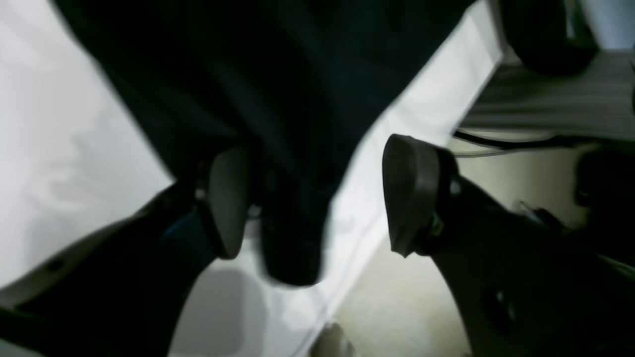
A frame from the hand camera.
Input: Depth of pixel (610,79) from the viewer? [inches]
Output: around 9.2 in
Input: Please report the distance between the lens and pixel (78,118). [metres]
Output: around 0.175 m
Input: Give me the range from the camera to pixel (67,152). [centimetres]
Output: around 17.7 cm
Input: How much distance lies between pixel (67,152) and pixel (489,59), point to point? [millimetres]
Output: around 379 mm
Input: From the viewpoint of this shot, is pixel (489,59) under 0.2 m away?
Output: no
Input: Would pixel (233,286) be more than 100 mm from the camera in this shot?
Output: yes
